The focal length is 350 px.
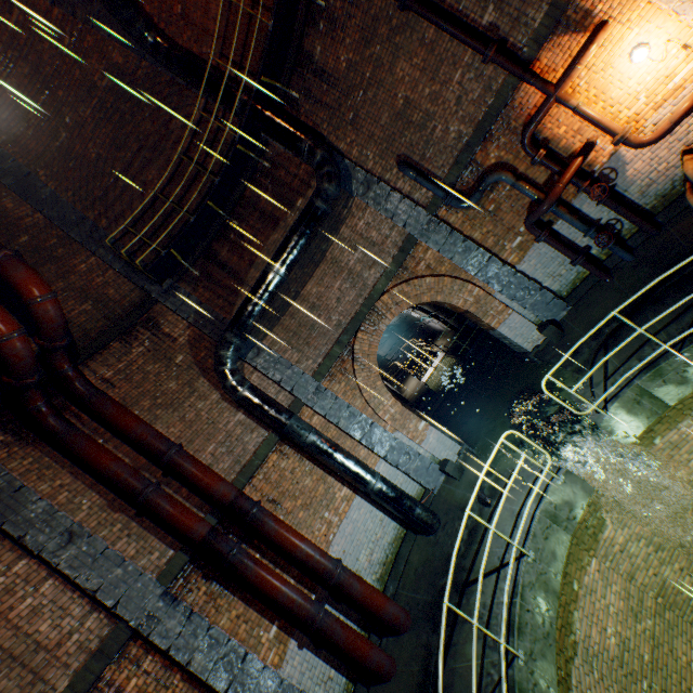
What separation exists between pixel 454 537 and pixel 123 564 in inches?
260

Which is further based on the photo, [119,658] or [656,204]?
[656,204]

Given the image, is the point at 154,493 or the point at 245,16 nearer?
the point at 154,493

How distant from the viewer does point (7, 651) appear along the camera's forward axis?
4828 mm

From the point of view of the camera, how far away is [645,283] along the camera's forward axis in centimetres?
723

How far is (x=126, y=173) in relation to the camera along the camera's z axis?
9.84 meters

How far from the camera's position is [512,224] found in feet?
28.2

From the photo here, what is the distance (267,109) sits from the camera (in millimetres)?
8406

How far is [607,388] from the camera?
21.4 feet

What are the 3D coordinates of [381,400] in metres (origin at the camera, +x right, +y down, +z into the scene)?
(0.98, 1.49, 9.66)

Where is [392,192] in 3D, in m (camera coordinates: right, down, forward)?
(1.20, -4.02, 9.03)

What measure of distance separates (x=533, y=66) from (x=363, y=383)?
7.85m

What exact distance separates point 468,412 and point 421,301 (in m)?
5.07

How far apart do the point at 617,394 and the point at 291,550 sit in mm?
6925

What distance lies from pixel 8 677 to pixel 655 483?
35.1 feet

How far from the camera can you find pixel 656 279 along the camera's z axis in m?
5.14

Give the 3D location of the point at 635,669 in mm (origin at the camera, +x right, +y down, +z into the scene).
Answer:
(4766, 5338, 5723)

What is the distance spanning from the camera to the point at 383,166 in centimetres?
904

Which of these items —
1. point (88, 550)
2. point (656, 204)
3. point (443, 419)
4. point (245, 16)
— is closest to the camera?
point (88, 550)

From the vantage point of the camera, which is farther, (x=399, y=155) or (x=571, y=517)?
(x=399, y=155)

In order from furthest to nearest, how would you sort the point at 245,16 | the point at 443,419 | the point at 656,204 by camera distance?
the point at 443,419 → the point at 245,16 → the point at 656,204

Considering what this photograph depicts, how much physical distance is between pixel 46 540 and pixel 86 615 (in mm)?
1407

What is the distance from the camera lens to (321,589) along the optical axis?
7488 millimetres
